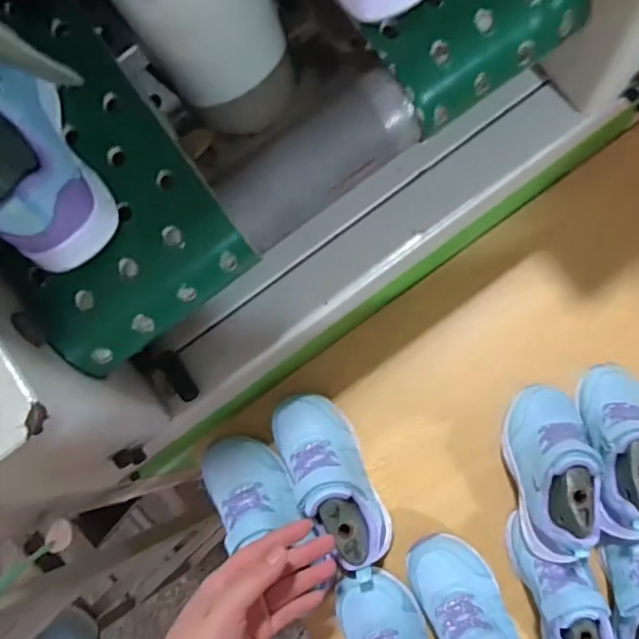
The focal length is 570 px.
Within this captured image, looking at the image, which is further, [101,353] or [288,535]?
[288,535]

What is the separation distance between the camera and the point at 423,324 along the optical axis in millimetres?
600

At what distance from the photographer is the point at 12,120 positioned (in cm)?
34.9

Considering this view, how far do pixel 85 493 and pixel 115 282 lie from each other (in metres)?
0.216

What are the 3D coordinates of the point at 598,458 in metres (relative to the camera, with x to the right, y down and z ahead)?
(0.250, 0.125, 0.477)

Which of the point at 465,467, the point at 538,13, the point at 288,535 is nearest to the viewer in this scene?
the point at 538,13

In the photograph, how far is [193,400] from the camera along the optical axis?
487 millimetres

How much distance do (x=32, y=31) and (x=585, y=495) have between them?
0.538m

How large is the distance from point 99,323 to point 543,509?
38.4 centimetres

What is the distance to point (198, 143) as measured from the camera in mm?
517

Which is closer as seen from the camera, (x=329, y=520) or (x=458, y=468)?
(x=329, y=520)

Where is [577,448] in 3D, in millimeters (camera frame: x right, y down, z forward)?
(225, 113, 468)

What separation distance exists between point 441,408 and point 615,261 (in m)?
0.235

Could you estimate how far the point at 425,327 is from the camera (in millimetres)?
600

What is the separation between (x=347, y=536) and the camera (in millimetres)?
496

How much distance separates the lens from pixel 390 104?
39.2 cm

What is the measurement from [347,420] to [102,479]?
232 mm

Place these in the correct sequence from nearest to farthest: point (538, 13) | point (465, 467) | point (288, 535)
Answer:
point (538, 13)
point (288, 535)
point (465, 467)

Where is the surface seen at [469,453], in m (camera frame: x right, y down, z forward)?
(0.158, 0.141, 0.573)

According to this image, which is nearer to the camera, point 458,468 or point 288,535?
point 288,535

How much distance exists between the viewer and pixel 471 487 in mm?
566

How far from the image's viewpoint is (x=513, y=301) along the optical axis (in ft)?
1.923

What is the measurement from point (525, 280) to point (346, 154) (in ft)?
0.920
